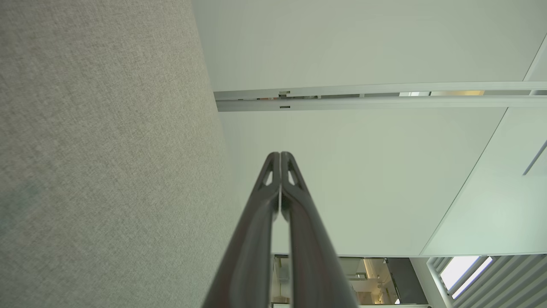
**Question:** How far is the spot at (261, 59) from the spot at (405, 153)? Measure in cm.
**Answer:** Estimated: 59.3 centimetres.

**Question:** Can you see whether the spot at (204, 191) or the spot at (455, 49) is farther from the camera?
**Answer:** The spot at (455, 49) is further.

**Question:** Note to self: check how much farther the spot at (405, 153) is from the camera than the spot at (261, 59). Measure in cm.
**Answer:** Something like 12.8 centimetres.

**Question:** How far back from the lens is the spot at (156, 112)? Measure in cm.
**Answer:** Around 21.4 centimetres.

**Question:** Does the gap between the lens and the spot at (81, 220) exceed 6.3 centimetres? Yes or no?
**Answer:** yes

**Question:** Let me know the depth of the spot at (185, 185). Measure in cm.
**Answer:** The depth is 26.7 centimetres.

